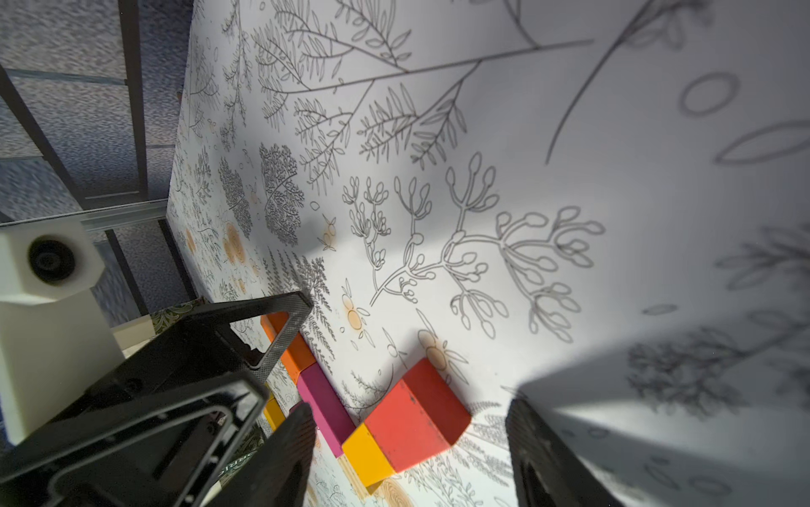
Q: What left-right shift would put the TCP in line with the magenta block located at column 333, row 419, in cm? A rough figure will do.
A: left by 5 cm
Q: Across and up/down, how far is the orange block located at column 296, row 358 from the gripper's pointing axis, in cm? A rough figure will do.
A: left by 8 cm, then down by 7 cm
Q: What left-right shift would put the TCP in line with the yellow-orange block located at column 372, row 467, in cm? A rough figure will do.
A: left by 2 cm
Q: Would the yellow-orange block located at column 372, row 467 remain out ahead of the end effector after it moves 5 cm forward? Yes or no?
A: no
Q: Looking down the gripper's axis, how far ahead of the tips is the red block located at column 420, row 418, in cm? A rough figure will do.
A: 1 cm
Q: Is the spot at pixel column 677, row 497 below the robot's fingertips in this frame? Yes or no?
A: yes
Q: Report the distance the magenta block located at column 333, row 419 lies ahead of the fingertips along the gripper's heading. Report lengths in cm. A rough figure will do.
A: 7 cm
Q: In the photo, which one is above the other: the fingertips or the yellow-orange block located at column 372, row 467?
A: the fingertips
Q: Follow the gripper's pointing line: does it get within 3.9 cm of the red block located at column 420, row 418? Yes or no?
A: yes
